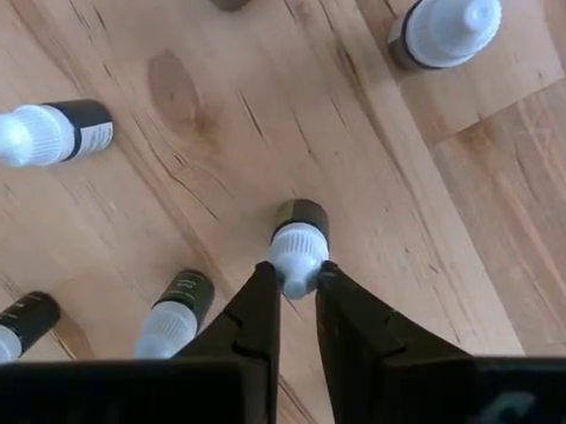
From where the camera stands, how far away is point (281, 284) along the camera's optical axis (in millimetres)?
101

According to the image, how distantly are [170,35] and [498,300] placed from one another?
15.0 centimetres

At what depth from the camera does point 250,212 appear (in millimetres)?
142

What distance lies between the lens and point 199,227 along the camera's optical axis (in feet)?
0.480

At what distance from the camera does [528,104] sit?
123 millimetres

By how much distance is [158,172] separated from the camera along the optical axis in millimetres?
141

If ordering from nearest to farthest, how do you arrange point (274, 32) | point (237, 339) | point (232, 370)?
point (232, 370) → point (237, 339) → point (274, 32)

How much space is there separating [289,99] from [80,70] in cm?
7.5

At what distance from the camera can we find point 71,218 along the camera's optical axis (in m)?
0.150

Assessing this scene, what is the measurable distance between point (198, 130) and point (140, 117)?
22 mm

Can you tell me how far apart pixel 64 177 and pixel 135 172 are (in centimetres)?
3.0

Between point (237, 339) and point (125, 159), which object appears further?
point (125, 159)

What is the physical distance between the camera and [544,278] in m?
0.140

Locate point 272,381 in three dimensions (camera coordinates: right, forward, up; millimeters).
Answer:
(-2, 71, -31)

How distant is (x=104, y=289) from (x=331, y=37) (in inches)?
5.24

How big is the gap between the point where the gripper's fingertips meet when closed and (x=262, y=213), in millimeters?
39

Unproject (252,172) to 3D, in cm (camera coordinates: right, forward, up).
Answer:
(-1.1, 13.8, 1.4)

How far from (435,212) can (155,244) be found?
4.18 inches

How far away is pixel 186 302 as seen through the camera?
0.133m

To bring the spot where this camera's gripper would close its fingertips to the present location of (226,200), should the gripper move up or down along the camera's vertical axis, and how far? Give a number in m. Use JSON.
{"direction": "up", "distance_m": 0.023}

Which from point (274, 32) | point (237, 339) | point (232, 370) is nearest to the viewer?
point (232, 370)

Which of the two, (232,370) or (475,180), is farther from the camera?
(475,180)

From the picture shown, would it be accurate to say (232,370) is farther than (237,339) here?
No

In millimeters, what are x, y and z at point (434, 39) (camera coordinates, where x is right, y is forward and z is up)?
(33, 86, 38)

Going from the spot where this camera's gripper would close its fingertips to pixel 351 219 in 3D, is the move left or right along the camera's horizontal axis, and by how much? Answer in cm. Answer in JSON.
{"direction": "right", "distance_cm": 2.0}

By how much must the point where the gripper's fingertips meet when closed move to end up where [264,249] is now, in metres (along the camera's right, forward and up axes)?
(-0.012, 0.037, 0.005)

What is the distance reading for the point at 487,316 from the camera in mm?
147
